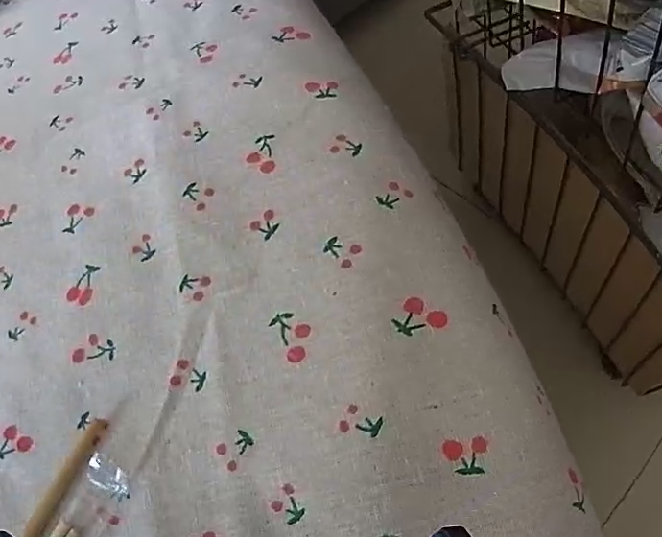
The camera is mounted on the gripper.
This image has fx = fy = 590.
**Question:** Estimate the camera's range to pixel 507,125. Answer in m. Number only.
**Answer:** 0.396

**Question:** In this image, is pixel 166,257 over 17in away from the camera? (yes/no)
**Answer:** no

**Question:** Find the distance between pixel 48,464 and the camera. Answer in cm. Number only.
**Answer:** 18.0

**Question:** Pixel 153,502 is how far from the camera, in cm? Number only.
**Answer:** 16.9

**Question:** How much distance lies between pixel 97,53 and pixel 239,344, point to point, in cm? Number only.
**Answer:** 18.9

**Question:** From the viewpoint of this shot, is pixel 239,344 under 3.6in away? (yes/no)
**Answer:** no

